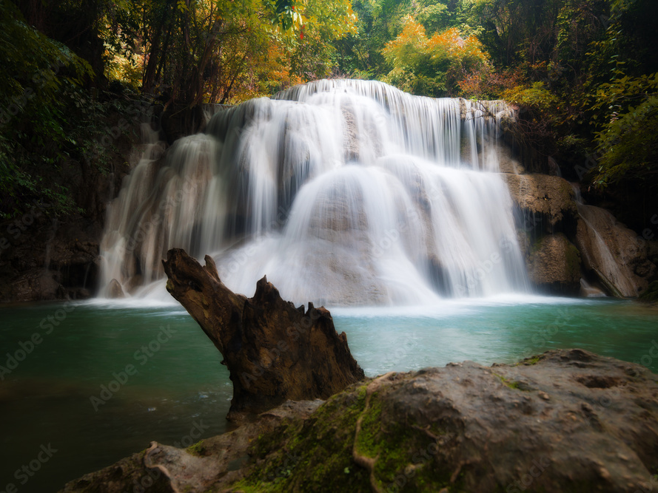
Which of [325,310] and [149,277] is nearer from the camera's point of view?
[325,310]

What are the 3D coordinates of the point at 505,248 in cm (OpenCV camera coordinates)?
(483, 6, 1148)

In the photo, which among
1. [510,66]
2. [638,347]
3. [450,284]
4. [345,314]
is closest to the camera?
[638,347]

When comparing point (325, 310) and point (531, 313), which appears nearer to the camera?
point (325, 310)

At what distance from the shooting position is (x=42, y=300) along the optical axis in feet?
32.1

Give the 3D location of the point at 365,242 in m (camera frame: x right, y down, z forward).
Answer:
(0.84, -0.09, 9.74)

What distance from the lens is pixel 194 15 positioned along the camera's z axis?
45.9 ft

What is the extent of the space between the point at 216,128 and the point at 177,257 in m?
12.6

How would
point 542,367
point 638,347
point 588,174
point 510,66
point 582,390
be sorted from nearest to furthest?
point 582,390
point 542,367
point 638,347
point 588,174
point 510,66

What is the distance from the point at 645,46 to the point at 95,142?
50.7 feet

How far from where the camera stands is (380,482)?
133 cm

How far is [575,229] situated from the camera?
473 inches

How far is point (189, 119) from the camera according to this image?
602 inches

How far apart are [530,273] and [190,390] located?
1018 cm

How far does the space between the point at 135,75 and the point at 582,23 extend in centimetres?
1708

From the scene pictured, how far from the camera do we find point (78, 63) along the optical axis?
23.0 ft

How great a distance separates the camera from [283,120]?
13200 mm

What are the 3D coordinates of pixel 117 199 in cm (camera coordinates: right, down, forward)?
(-650, -143, 1263)

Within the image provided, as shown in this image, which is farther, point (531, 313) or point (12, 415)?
point (531, 313)

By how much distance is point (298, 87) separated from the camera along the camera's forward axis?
1590 cm

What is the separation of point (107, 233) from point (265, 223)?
4.74 m

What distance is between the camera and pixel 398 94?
1607cm

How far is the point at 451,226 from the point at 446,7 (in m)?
23.6
